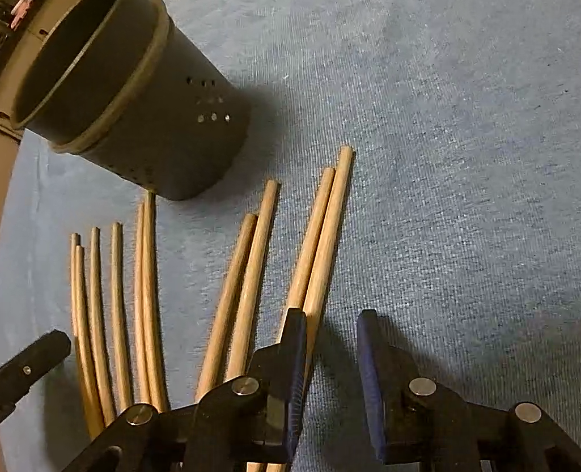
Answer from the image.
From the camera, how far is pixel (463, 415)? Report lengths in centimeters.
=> 6.4 centimeters
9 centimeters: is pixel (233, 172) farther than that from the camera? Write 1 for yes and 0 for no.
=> 1
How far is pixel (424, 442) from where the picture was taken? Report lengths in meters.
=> 0.062 meters
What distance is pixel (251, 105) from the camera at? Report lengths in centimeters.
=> 18.1 centimeters
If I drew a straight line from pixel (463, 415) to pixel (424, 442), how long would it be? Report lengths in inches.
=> 0.4 inches
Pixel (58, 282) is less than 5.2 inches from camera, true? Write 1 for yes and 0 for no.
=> 0
